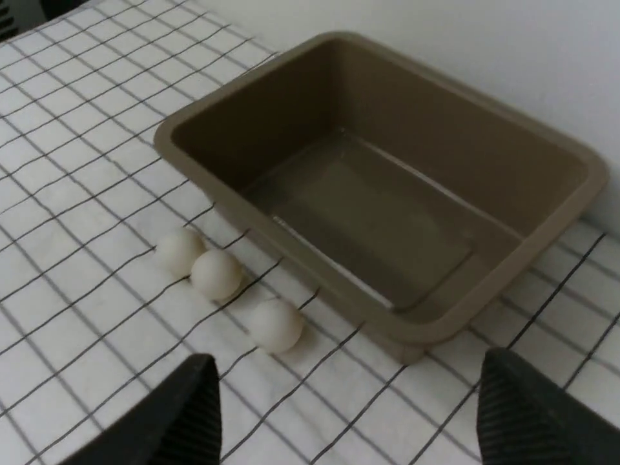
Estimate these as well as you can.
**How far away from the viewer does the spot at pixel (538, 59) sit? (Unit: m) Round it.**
0.47 metres.

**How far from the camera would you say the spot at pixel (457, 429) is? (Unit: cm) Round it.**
39 centimetres.

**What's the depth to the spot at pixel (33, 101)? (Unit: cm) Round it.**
68 centimetres.

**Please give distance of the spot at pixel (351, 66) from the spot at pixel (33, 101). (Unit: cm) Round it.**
37 centimetres.

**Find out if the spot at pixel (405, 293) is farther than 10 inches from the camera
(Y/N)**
Y.

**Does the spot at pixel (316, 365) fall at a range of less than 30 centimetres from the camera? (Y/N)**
N.

